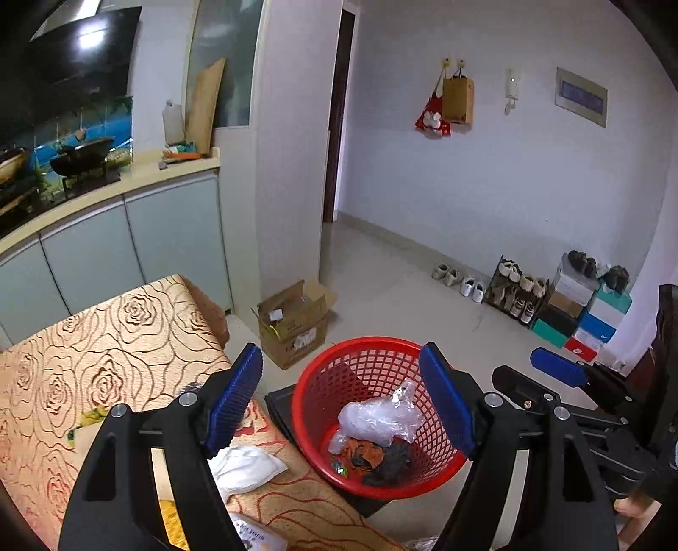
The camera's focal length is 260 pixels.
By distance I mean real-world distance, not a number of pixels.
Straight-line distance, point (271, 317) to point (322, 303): 21.7 cm.
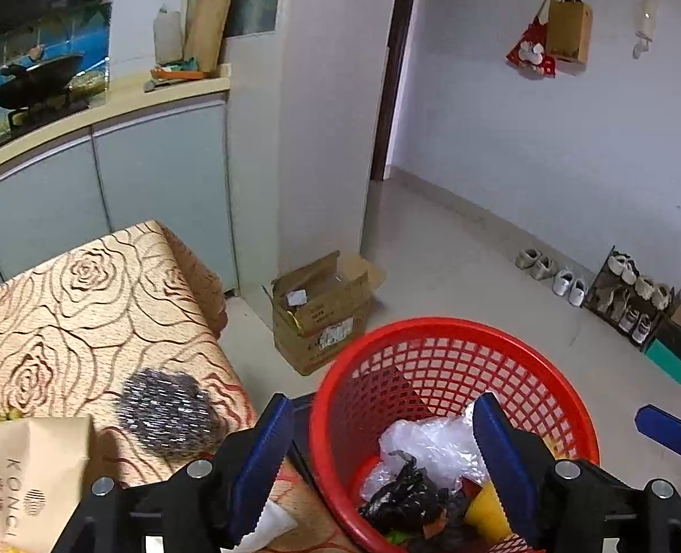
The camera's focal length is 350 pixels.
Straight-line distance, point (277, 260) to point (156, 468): 82.6 cm.
